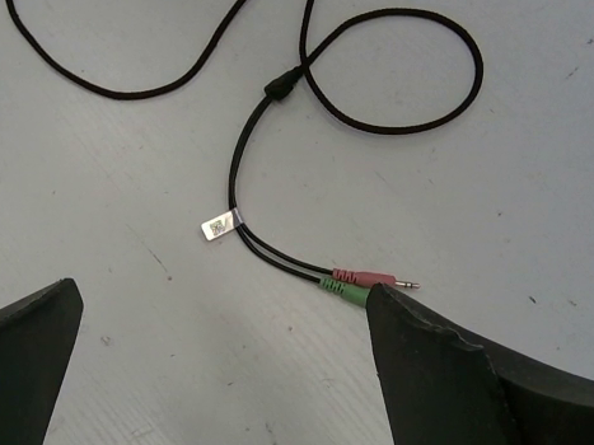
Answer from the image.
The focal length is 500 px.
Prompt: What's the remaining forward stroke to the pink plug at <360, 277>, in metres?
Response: ~0.076 m

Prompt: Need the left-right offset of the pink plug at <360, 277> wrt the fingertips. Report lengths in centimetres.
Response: 7.0 cm to the right

